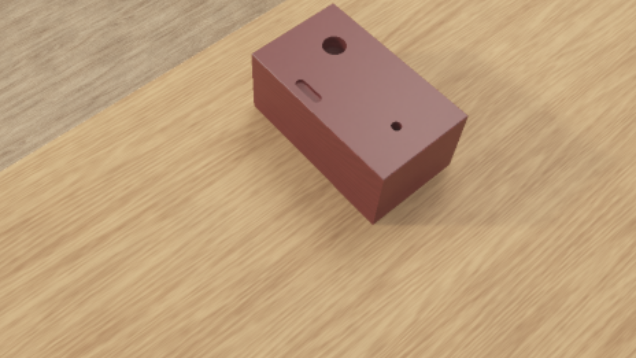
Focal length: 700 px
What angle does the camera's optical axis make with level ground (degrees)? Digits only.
60
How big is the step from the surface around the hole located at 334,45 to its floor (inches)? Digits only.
0.5
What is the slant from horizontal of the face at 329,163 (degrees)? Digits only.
90
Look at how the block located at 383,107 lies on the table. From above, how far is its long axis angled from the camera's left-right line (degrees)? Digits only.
49
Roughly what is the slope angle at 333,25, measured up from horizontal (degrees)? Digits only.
0
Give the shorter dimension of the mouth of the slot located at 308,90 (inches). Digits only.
0.3
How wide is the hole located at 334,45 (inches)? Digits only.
0.7
